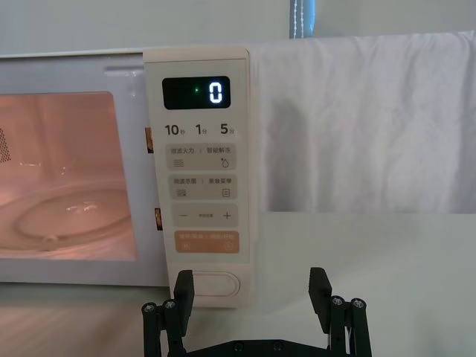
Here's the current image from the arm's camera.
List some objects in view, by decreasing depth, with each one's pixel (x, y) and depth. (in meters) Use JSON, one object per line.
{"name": "white cloth", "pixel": [378, 124], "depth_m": 0.541}
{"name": "white microwave oven", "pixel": [128, 143], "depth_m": 0.246}

